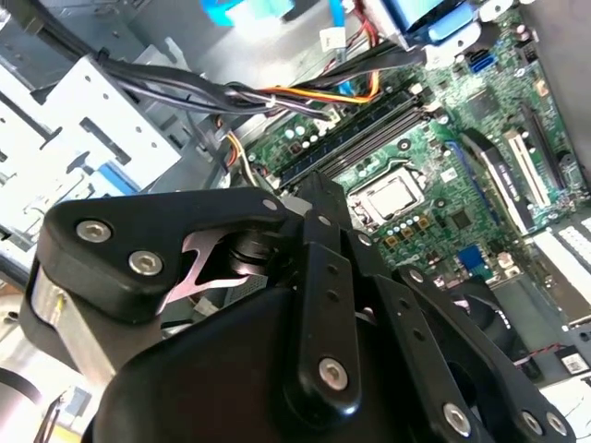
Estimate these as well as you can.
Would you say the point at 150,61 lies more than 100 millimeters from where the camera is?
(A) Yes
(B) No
A
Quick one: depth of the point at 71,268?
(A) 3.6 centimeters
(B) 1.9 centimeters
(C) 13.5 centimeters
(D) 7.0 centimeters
D
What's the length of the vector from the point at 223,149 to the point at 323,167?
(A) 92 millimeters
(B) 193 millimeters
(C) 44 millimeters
A
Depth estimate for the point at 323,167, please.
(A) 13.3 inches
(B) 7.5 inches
A
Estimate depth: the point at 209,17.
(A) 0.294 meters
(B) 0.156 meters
A
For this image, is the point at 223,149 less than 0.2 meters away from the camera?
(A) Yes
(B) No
B
